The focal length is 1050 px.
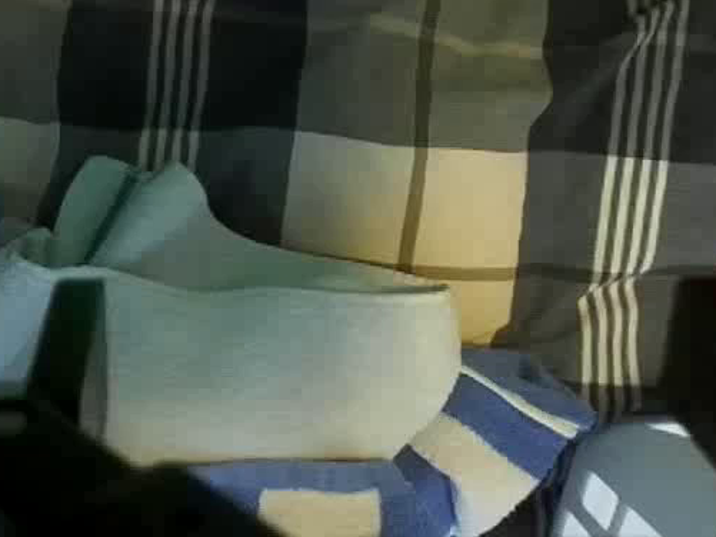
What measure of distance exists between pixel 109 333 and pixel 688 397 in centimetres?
39.9

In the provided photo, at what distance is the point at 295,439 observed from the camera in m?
0.554

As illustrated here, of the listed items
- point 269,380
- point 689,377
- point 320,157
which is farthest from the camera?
point 320,157

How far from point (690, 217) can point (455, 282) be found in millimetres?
160

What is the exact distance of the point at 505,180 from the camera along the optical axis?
2.191ft

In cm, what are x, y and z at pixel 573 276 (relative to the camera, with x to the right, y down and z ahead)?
(13.5, 0.4, 70.0)

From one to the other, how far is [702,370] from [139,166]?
1.606 feet

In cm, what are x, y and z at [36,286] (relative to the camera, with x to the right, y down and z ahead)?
(-15.6, 0.9, 49.5)

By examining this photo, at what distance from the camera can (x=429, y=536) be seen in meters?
0.591

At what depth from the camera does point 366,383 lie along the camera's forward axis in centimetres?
57.6

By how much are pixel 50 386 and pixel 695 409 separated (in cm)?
9.4

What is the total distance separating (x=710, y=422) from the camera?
16.0 centimetres

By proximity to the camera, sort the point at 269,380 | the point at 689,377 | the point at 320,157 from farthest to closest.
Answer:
the point at 320,157 > the point at 269,380 > the point at 689,377

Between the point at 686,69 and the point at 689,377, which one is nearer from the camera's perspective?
the point at 689,377

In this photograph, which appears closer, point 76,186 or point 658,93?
point 76,186

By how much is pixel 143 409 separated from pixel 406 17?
29.3 centimetres

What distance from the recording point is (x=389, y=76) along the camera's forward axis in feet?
2.099

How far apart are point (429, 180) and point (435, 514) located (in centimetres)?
19.5

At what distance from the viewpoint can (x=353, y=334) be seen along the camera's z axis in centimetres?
57.5

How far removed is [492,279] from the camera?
679 millimetres

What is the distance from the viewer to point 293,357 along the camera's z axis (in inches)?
21.98

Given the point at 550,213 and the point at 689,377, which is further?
the point at 550,213

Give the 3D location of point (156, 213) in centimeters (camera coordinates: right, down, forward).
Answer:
(-11.1, -3.0, 56.7)
